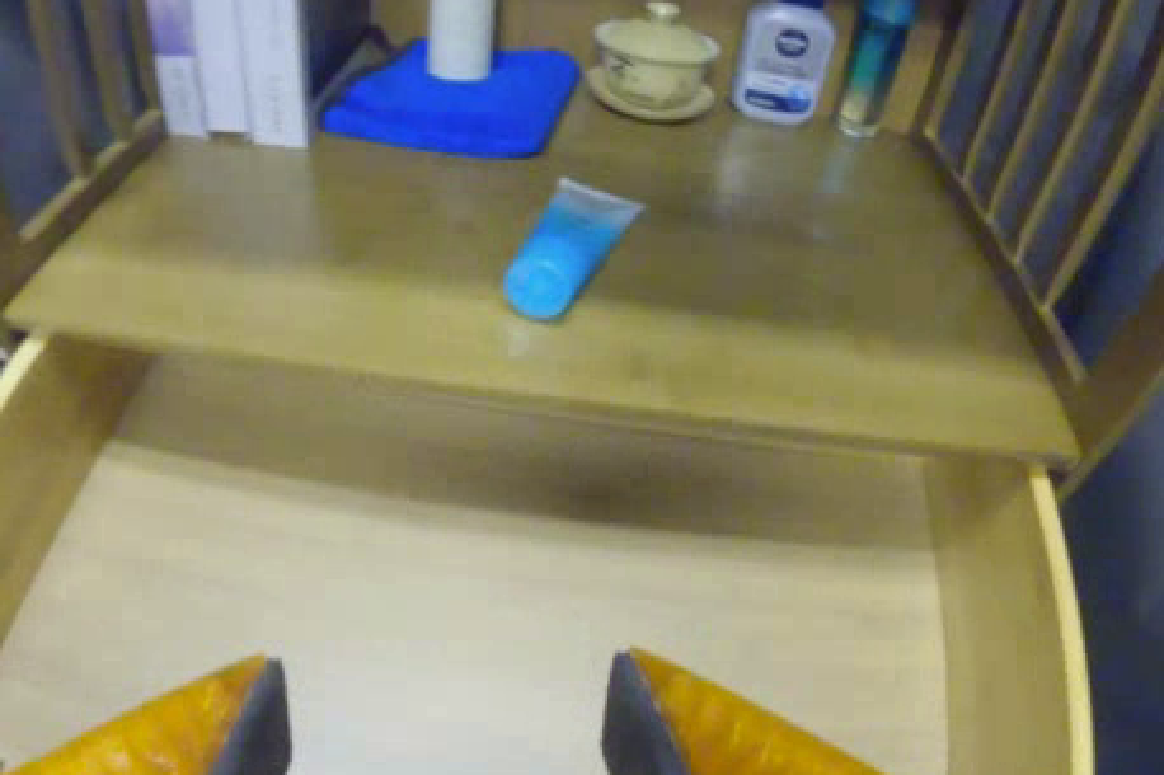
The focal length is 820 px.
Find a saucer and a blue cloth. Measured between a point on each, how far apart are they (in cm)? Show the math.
Saucer: at (667, 115), depth ≈ 51.5 cm
Blue cloth: at (486, 115), depth ≈ 49.0 cm
Difference in the image plane ≈ 12.1 cm
Depth difference = 51.5 − 49.0 = 2.5 cm
Distance = √(difference in the image plane² + depth difference²) = √(12.1² + 2.5²) = 12.4 cm
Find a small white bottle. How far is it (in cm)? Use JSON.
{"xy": [781, 77], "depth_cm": 51.1}
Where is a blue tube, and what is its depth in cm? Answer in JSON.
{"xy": [578, 229], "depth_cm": 38.5}
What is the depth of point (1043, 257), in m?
0.389
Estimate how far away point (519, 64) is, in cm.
55.2
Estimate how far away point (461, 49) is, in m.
0.521
